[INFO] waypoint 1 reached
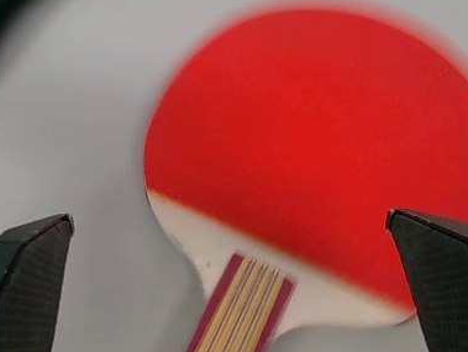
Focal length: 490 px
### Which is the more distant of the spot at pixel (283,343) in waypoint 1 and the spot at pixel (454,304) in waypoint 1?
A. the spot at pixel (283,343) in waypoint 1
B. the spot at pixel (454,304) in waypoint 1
A

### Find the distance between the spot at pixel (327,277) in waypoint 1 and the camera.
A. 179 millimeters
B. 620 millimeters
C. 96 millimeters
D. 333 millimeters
A

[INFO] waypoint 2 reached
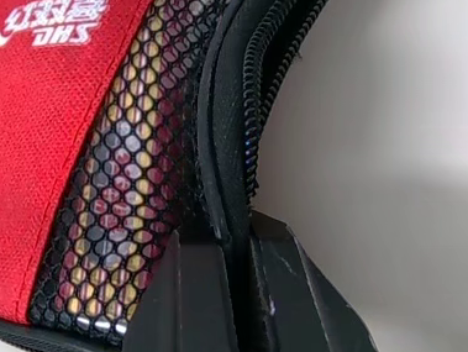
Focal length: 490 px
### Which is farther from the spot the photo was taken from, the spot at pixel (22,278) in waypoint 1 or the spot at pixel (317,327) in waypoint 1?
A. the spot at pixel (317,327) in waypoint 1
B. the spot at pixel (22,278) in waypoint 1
A

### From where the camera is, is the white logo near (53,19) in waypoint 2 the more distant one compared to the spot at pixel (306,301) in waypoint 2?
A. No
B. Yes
B

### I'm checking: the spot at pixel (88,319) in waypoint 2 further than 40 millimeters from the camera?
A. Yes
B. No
A

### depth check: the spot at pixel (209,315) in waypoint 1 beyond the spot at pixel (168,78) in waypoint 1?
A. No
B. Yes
A

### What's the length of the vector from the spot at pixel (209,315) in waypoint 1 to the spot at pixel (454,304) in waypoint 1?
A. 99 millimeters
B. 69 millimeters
A

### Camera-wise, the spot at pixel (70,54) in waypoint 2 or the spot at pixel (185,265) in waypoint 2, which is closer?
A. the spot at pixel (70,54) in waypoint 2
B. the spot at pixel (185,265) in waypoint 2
B

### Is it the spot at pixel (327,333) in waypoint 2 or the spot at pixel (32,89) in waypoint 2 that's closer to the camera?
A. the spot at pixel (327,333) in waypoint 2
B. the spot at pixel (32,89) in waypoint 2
A

